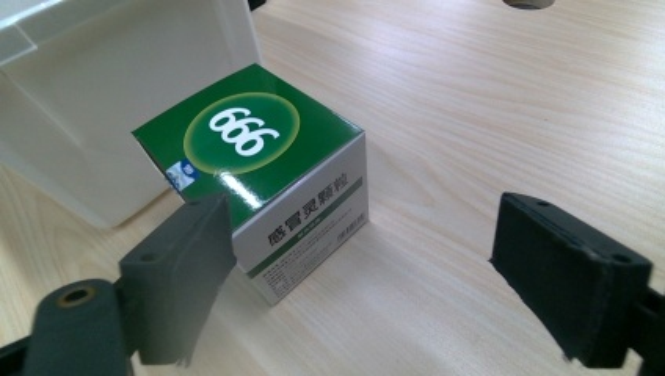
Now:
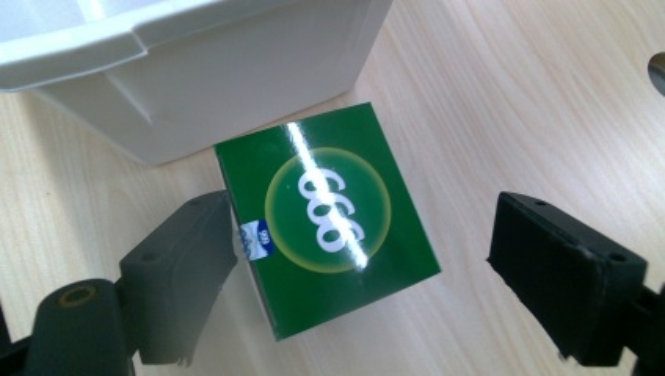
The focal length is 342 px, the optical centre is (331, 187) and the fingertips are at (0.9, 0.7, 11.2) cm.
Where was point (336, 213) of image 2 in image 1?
[248, 130]
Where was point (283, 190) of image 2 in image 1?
[197, 133]
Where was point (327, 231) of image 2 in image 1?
[244, 143]
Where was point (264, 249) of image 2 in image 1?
[190, 177]
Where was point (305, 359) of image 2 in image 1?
[316, 336]
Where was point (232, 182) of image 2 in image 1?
[152, 146]
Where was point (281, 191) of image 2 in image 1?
[196, 135]
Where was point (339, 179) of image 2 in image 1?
[245, 110]
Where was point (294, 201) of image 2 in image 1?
[208, 136]
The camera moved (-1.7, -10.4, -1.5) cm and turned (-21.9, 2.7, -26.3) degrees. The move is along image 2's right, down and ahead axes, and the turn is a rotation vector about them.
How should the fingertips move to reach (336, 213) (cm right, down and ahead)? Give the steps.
Same point in image 1: (248, 130)
Lens distortion: small
Without the rotation = (248, 130) rotated by (21.9, -2.7, 26.3) degrees = (289, -62)
Shift in y = -62 − 213 = -275 px
Pixels from centre = -62 − 187 = -249 px
Depth = (focal length × move down − pixels from centre × move ahead) ÷ shift = (342 × (-10.4) − (-249) × (-1.5)) ÷ (-275) = (-3556.8 − 373.5) ÷ (-275) = -3930.3 ÷ (-275) = 14.3 cm
Right of the camera = (x − centre x) × depth ÷ focal length = (336 − 331) × 14.3 ÷ 342 = 0.2 cm
Down from the camera = (y − centre y) × depth ÷ focal length = (213 − 187) × 14.3 ÷ 342 = 1.1 cm
From the fingertips = (right, down, depth) − fingertips = (0.2, 1.1, 14.3) − (0.9, 0.7, 11.2) = (-0.7, 0.4, 3.1) cm
If I closed now, would that point be between the fingertips? no
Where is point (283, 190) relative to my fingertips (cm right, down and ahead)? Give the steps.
Same point in image 1: (197, 133)
Lens distortion: small
Without the rotation = (197, 133) rotated by (21.9, -2.7, 26.3) degrees = (231, -90)
Shift in y = -90 − 190 = -280 px
Pixels from centre = -90 − 187 = -277 px
Depth = (focal length × move down − pixels from centre × move ahead) ÷ shift = (342 × (-10.4) − (-277) × (-1.5)) ÷ (-280) = (-3556.8 − 415.5) ÷ (-280) = -3972.3 ÷ (-280) = 14.2 cm
Right of the camera = (x − centre x) × depth ÷ focal length = (283 − 331) × 14.2 ÷ 342 = -2.0 cm
Down from the camera = (y − centre y) × depth ÷ focal length = (190 − 187) × 14.2 ÷ 342 = 0.1 cm
From the fingertips = (right, down, depth) − fingertips = (-2.0, 0.1, 14.2) − (0.9, 0.7, 11.2) = (-2.9, -0.6, 3.0) cm
If I closed now, would that point be between the fingertips? no
